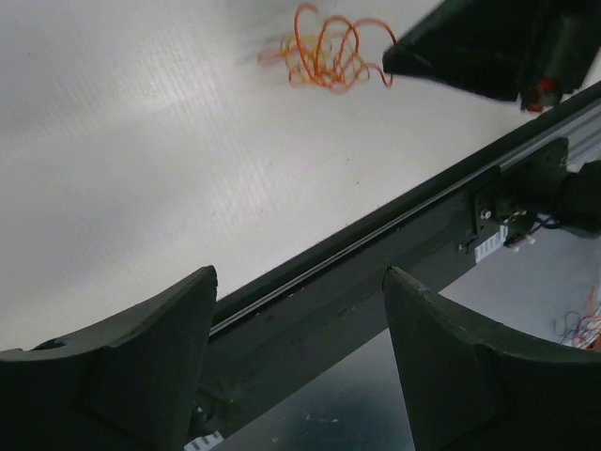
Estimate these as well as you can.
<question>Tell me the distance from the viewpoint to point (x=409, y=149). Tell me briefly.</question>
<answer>The camera is separated from point (x=409, y=149) by 16.1 inches.</answer>
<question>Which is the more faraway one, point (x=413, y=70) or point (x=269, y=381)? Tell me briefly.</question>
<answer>Of point (x=413, y=70) and point (x=269, y=381), the more distant from the viewpoint is point (x=269, y=381).</answer>
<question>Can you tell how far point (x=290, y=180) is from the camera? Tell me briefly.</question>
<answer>The range from the camera to point (x=290, y=180) is 13.8 inches.</answer>
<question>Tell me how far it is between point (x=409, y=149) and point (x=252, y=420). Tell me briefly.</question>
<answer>The real-world distance between point (x=409, y=149) and point (x=252, y=420) is approximately 14.0 inches.</answer>
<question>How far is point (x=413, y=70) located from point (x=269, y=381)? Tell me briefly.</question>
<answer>Point (x=413, y=70) and point (x=269, y=381) are 13.6 inches apart.</answer>
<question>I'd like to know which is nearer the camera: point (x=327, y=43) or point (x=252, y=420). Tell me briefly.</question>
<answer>Between point (x=252, y=420) and point (x=327, y=43), the nearer to the camera turns out to be point (x=327, y=43).</answer>
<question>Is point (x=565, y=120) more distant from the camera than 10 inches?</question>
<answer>yes</answer>
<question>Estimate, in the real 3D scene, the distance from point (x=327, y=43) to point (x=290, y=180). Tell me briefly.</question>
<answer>Measured point to point, point (x=327, y=43) and point (x=290, y=180) are 4.9 inches apart.</answer>
